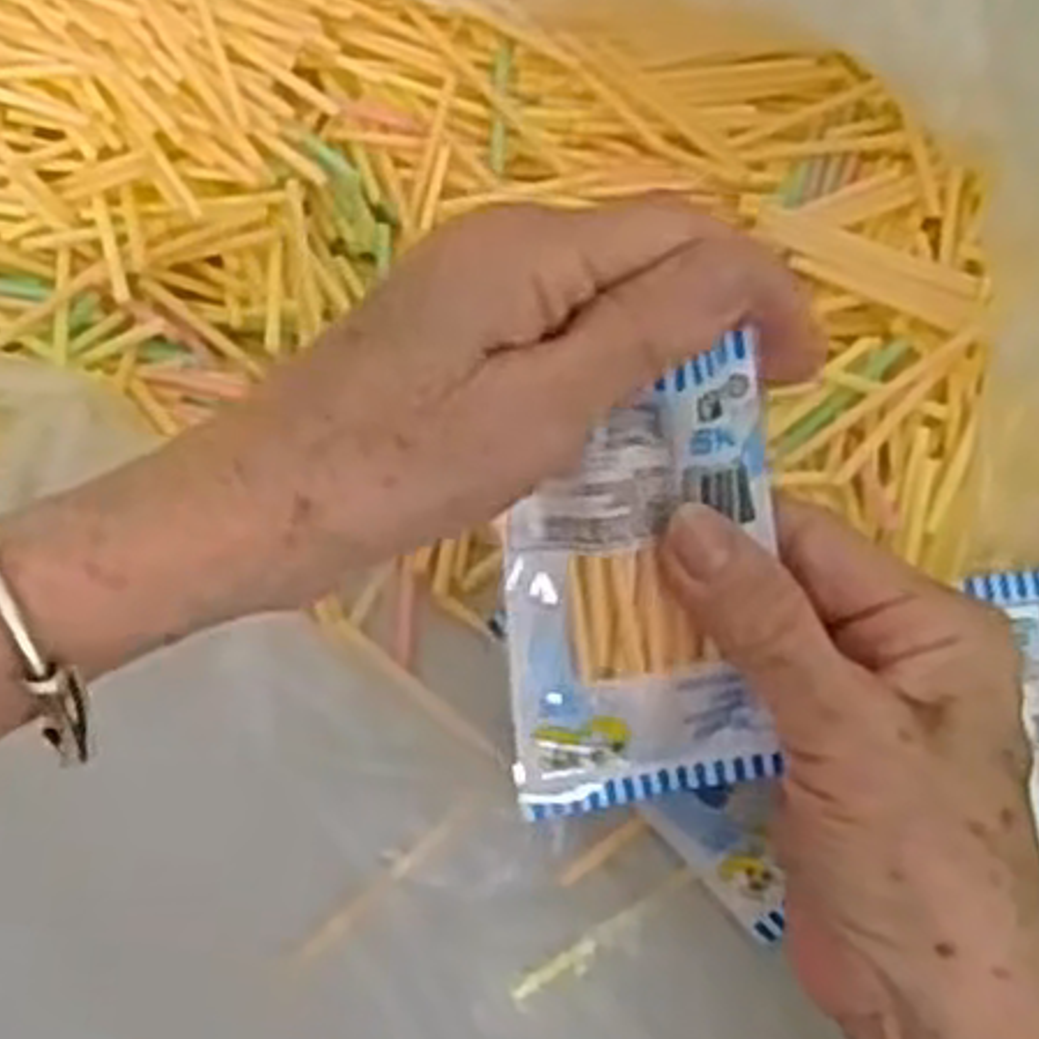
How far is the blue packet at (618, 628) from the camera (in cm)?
36.0
